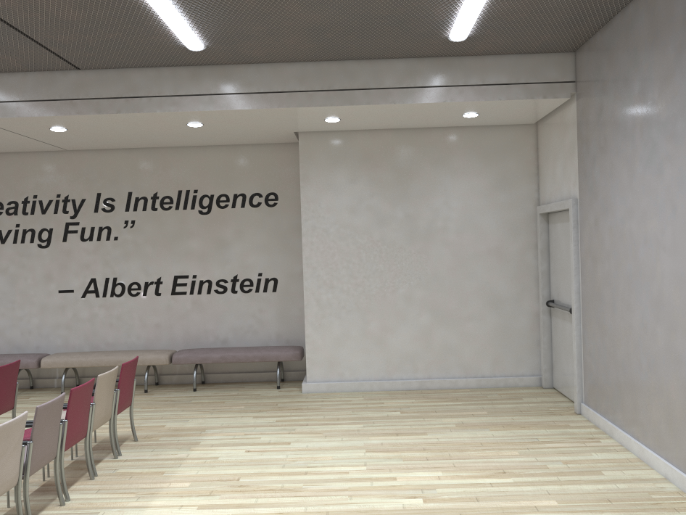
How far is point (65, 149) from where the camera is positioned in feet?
30.8

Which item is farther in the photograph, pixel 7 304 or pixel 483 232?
pixel 7 304

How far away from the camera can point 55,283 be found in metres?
9.62

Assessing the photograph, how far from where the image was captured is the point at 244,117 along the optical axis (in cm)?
753

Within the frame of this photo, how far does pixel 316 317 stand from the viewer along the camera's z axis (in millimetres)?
8682

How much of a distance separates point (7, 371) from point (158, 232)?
3.52m

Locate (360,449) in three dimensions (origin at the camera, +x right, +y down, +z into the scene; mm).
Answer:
(164, 1842, 6178)

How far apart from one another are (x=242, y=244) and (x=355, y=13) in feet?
15.2

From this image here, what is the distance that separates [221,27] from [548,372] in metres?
5.83

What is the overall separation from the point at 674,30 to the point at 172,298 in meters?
7.29

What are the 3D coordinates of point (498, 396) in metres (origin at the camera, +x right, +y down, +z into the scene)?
(1.96, 1.75, 8.10)

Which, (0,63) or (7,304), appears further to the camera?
(7,304)

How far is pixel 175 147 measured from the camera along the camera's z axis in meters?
9.53

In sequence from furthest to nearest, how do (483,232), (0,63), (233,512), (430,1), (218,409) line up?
(483,232) > (218,409) > (0,63) > (430,1) > (233,512)

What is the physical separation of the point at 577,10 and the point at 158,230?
21.1 feet

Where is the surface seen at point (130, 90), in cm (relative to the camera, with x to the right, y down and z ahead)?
(-235, -185, 714)

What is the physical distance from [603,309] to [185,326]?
590 cm

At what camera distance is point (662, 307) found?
5.18 meters

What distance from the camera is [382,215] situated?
28.3ft

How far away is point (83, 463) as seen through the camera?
238 inches

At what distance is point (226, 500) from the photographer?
5.04 m

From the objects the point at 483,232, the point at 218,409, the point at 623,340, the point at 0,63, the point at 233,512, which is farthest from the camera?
the point at 483,232

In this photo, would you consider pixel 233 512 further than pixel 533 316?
No
